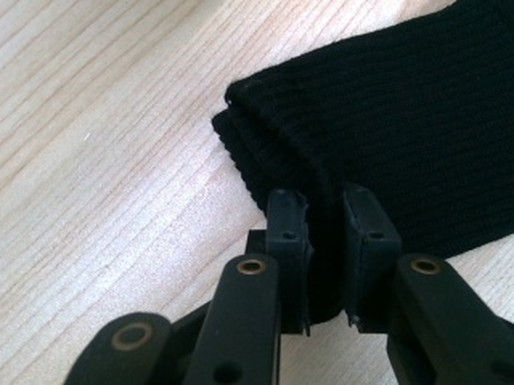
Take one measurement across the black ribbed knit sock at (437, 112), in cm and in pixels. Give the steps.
Real span ≈ 7.3 cm
Edges: (403, 24), (488, 241)
Span in pixels = sqrt((488 - 403)^2 + (241 - 24)^2) = 233 px
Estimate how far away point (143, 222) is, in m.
0.12
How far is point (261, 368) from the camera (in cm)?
4.9
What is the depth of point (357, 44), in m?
0.11
